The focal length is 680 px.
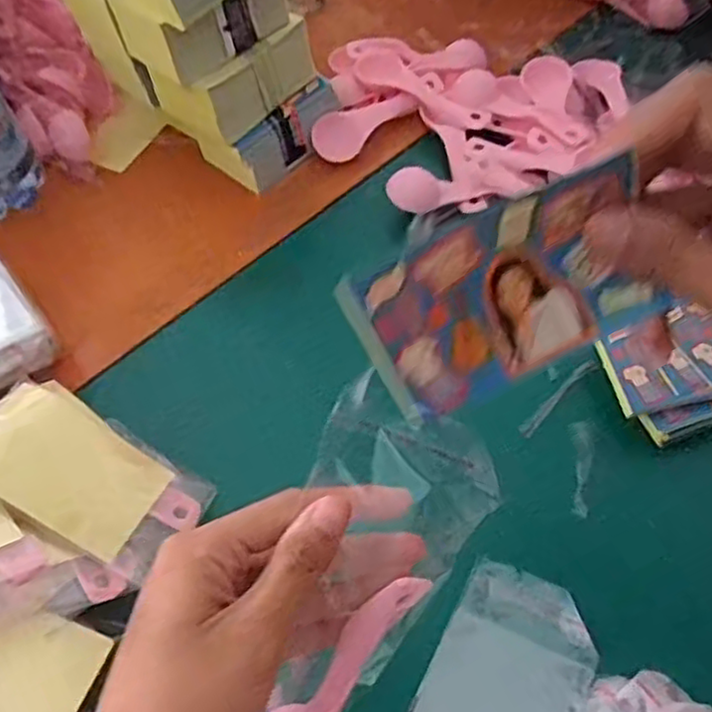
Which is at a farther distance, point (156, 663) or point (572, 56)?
point (572, 56)

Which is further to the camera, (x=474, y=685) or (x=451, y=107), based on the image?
(x=451, y=107)

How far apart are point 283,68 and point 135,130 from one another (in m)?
0.127

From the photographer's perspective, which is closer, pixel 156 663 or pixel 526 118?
pixel 156 663

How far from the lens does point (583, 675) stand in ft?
0.989

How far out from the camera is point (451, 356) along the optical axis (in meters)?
0.225

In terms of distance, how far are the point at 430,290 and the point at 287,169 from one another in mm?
333

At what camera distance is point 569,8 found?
0.626 meters

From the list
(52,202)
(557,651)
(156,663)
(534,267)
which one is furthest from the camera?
(52,202)

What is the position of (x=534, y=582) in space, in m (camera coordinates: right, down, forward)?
(0.090, 0.114, 0.329)

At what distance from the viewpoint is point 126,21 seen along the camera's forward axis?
0.464 metres

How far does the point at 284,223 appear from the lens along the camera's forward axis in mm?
498

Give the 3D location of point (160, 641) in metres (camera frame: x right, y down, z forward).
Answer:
(-0.058, 0.085, 0.196)

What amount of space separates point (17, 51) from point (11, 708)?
0.445 m

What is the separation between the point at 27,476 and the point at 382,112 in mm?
357

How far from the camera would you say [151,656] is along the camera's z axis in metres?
0.194

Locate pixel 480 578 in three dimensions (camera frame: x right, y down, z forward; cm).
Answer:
(6.4, 11.4, 33.7)

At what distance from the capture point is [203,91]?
460 millimetres

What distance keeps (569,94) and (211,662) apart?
0.482 metres

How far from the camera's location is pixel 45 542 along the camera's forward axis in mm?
326

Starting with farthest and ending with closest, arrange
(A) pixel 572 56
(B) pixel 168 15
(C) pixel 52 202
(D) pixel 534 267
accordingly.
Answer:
(A) pixel 572 56 → (C) pixel 52 202 → (B) pixel 168 15 → (D) pixel 534 267

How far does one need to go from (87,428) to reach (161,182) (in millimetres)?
228

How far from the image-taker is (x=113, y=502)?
0.347 m
